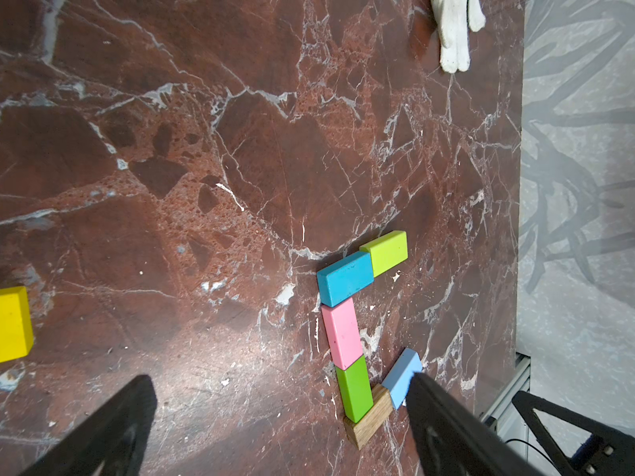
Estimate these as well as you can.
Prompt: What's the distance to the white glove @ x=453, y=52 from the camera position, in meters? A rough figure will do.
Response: 0.34 m.

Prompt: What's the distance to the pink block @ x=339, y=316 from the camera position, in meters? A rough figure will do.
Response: 0.25 m.

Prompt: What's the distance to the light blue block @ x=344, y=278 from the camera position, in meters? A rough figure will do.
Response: 0.25 m.

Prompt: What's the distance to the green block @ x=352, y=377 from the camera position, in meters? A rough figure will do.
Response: 0.26 m.

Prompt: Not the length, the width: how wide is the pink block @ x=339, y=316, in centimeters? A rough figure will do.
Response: 3 cm.

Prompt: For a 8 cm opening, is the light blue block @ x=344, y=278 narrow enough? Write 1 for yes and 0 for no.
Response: 1

